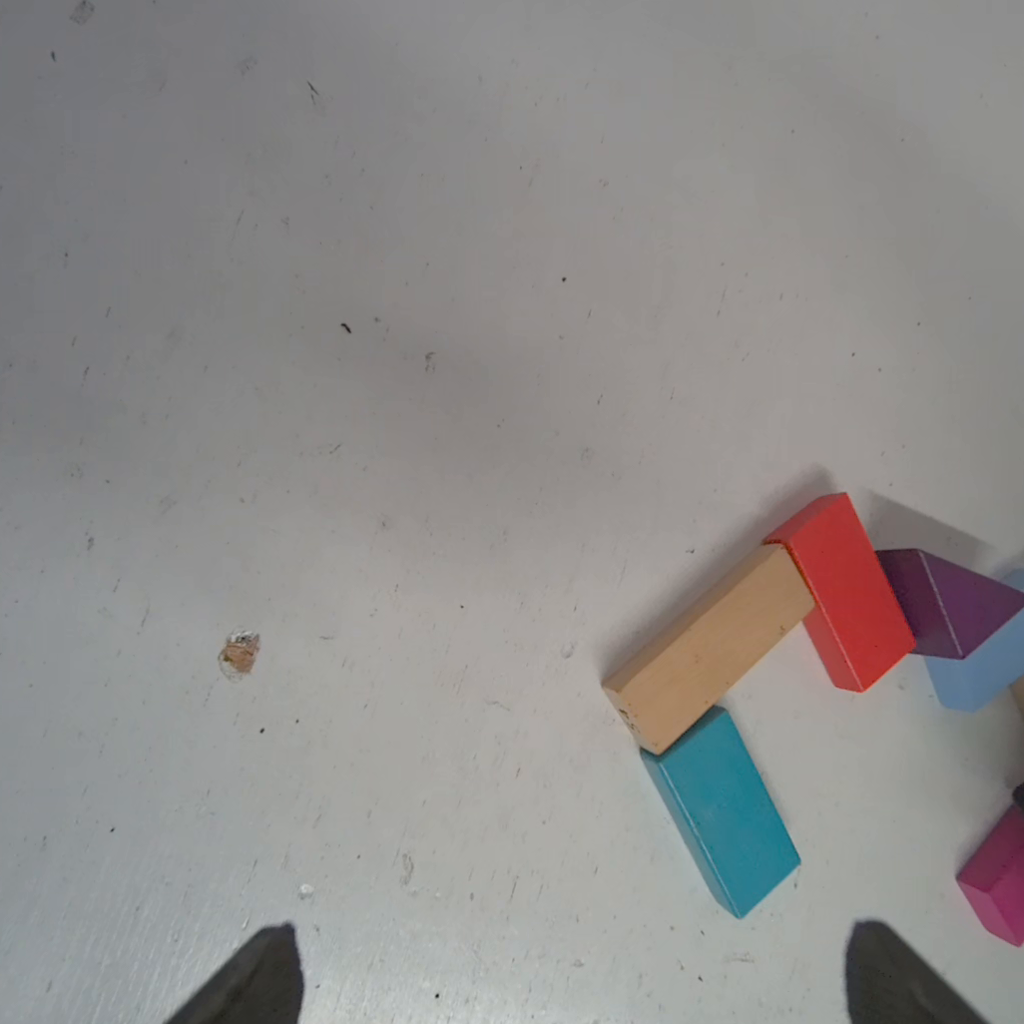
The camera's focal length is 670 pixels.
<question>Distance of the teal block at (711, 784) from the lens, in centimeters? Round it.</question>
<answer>Approx. 22 cm.</answer>
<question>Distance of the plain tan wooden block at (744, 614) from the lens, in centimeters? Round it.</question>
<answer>Approx. 22 cm.</answer>
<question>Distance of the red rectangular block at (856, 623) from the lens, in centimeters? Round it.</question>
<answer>Approx. 24 cm.</answer>
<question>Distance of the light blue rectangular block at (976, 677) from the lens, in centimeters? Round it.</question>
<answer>Approx. 26 cm.</answer>
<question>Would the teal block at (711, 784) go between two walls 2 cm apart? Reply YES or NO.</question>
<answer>NO.</answer>
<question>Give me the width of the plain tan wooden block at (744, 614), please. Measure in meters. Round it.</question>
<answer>Approx. 0.03 m.</answer>
